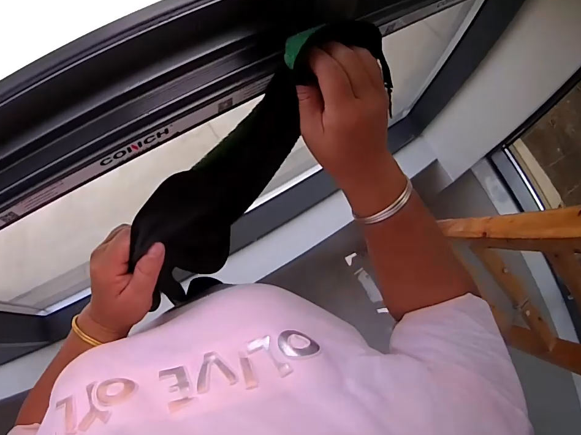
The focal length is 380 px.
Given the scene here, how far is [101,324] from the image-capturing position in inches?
12.83

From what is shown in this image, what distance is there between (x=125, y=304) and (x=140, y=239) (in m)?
0.066

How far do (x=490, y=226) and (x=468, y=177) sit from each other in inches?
26.71

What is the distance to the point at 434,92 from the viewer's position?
1.081 m

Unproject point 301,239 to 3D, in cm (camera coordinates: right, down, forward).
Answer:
(3.4, 6.6, 115.2)

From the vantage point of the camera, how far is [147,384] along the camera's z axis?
0.248 m

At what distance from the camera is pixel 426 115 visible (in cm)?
117.5

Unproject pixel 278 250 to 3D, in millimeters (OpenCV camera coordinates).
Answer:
(-34, 99, 1129)

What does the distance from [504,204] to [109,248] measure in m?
1.404

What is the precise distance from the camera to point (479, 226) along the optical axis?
0.790 metres

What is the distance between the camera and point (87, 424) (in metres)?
0.218

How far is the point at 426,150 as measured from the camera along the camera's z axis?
127.2cm

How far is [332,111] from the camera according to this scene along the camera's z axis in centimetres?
28.7

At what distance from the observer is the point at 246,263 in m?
1.098

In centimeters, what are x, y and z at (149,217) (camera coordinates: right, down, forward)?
(-12.3, 0.2, 31.3)
